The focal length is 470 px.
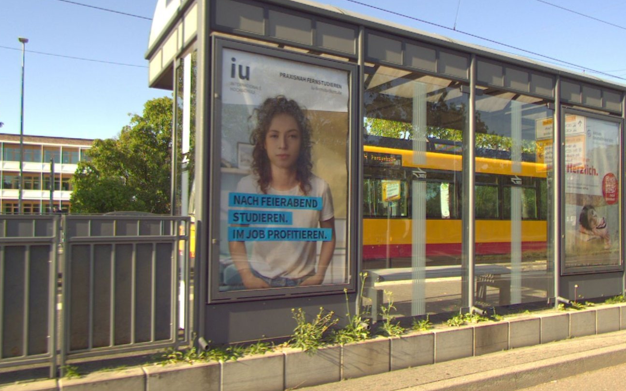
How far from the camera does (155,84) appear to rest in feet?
15.9

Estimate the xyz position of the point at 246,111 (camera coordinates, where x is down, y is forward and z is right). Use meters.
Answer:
(-0.60, 3.52, -0.50)

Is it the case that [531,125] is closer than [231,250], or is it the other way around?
[231,250]

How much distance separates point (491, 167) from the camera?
14375 mm

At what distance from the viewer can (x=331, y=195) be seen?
391cm

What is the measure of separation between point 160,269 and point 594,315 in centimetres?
494

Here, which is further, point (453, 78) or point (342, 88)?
point (453, 78)

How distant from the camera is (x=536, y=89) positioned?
532 cm

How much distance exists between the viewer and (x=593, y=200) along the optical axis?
596cm

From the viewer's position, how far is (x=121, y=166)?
110ft

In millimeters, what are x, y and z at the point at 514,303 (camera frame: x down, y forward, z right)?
(1156, 5382, 2234)

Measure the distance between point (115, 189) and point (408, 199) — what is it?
1056 inches

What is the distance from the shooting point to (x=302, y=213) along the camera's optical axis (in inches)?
149

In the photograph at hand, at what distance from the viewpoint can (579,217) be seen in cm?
573

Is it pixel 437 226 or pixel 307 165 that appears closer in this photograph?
pixel 307 165

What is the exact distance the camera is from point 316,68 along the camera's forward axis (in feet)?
12.6

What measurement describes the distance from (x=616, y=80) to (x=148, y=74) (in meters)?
6.13

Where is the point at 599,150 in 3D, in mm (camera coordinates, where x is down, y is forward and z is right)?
(-527, 6031, 3511)

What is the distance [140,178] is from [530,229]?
27.8 metres

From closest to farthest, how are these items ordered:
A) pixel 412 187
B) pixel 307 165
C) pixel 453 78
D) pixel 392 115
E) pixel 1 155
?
pixel 307 165, pixel 412 187, pixel 453 78, pixel 392 115, pixel 1 155

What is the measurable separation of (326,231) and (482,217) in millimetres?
11177

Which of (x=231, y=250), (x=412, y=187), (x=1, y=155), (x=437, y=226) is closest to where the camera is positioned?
(x=231, y=250)

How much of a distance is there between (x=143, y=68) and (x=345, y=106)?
2139 mm
